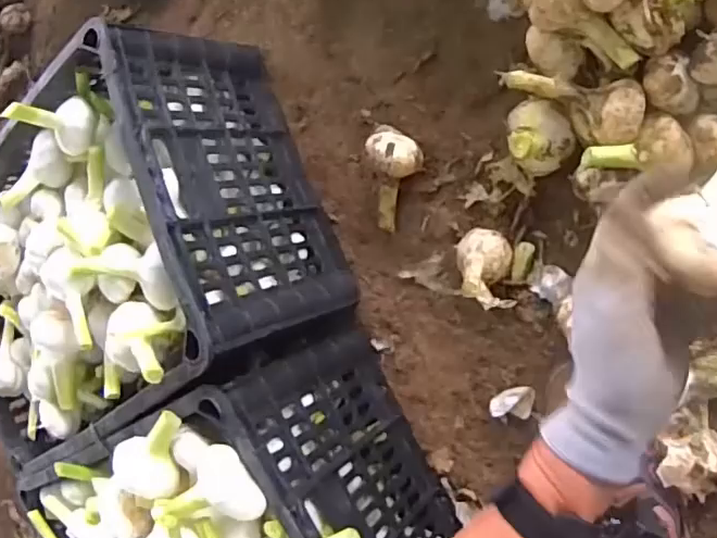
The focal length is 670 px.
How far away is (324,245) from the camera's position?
0.662 m

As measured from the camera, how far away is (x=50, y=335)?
0.560 meters

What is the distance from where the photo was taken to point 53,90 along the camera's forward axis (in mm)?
557

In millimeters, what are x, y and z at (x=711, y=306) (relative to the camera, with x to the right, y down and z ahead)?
(177, 21, 306)

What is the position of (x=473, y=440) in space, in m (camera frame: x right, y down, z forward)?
(0.107, 0.169, 0.640)

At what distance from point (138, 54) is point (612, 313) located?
459mm

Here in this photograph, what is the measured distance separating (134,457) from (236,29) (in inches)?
17.98

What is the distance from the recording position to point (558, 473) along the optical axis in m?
0.326

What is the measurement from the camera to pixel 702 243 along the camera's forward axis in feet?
0.936

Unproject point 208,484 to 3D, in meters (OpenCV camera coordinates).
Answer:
(-0.123, 0.159, 0.486)

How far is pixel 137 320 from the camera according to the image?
52.5cm

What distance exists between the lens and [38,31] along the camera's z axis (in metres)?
0.936

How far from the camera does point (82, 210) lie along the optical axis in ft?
1.855

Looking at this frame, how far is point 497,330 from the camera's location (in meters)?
0.604
